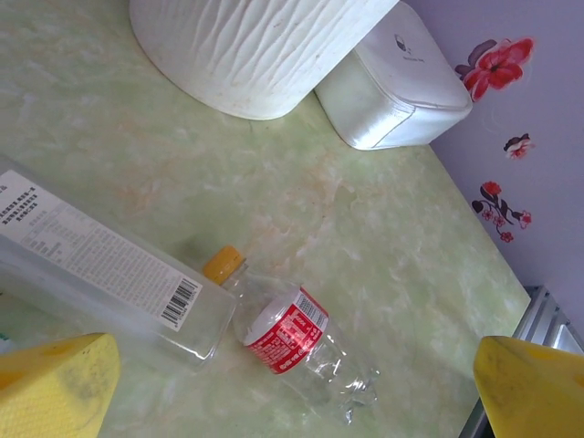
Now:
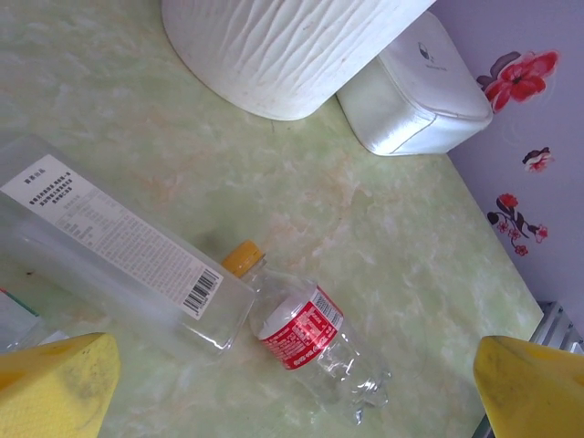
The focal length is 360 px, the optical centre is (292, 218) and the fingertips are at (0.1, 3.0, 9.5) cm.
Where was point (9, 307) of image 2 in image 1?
out of view
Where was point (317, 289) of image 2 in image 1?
[300, 291]
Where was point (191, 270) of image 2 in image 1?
[167, 281]
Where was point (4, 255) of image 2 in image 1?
out of view
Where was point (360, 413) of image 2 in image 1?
[350, 413]
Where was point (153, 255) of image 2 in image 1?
[127, 268]
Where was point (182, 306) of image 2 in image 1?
[161, 318]
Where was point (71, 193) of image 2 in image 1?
[37, 209]
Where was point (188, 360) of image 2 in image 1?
[171, 372]
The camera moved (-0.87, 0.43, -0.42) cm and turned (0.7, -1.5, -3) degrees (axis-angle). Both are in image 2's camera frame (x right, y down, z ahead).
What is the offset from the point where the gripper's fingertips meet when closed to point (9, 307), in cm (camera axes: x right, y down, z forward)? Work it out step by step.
In image 1: out of view, so can't triangulate
Estimated depth ≈ 17.7 cm
Right of the camera ≈ -14.1 cm
Down from the camera ≈ 4.4 cm
Offset = (right, down, depth) - fingertips = (-14.1, 4.4, 17.7) - (0.1, 3.0, 9.5) = (-14.2, 1.4, 8.2) cm
Between the fingers? no
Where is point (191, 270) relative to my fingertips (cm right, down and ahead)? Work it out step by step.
In image 1: (167, 281)
Lens distortion: small
Without the rotation = (167, 281) rotated by (-0.7, 1.5, 3) degrees = (174, 279)
Parallax in x = 174 - 191 = -17 px
Pixels from centre = 174 - 292 = -118 px
Depth = (focal length · move right - pixels from centre · move ahead) / parallax = (360 · (-0.87) - (-118) · (-0.42)) / (-17) = (-313.2 - 49.56) / (-17) = -362.76 / (-17) = 21.3 cm
Right of the camera = (x - centre x) · depth / focal length = (191 - 292) · 21.3 / 360 = -6.0 cm
Down from the camera = (y - centre y) · depth / focal length = (270 - 218) · 21.3 / 360 = 3.1 cm
Offset = (right, down, depth) - fingertips = (-6.0, 3.1, 21.3) - (0.1, 3.0, 9.5) = (-6.1, 0.1, 11.8) cm
Between the fingers? no
